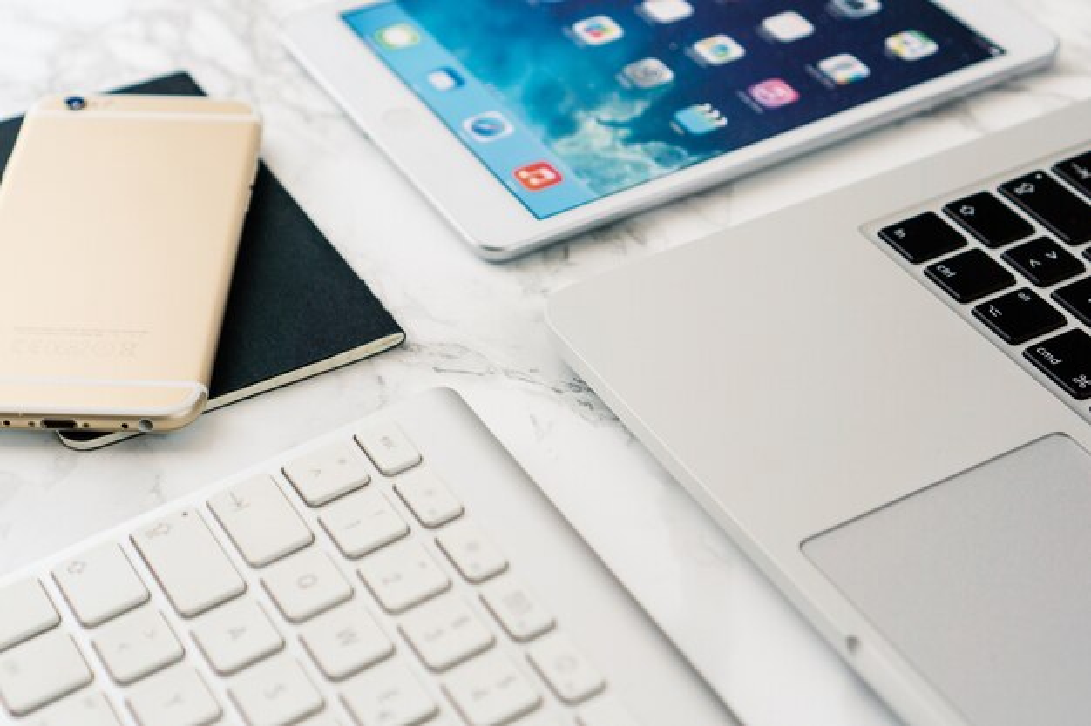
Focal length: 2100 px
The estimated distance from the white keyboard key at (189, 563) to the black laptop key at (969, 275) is 19.9 cm.
